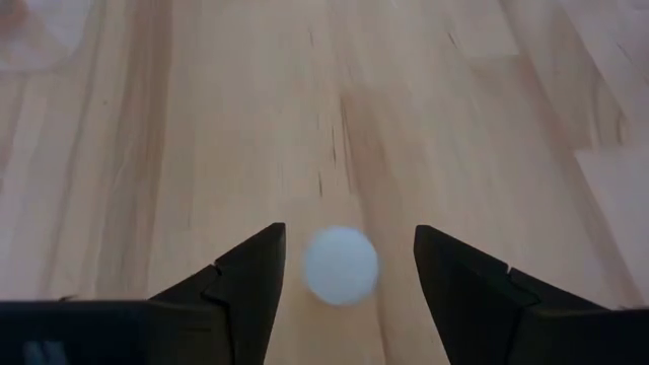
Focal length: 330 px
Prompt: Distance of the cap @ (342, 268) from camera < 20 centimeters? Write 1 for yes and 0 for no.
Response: 1

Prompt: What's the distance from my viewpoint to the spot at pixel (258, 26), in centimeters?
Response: 24 centimeters

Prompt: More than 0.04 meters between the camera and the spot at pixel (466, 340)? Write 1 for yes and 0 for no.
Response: 1

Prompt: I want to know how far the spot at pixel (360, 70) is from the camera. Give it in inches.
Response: 9 inches

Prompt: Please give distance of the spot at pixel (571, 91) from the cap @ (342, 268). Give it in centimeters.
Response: 22 centimeters

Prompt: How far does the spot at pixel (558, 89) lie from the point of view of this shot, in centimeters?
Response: 23 centimeters

